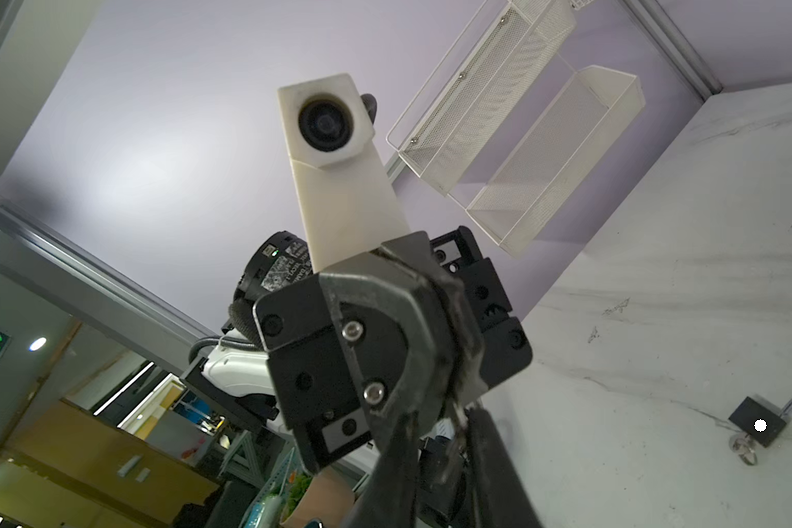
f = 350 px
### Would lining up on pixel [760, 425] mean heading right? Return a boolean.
True

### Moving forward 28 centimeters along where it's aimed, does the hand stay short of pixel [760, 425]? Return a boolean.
False

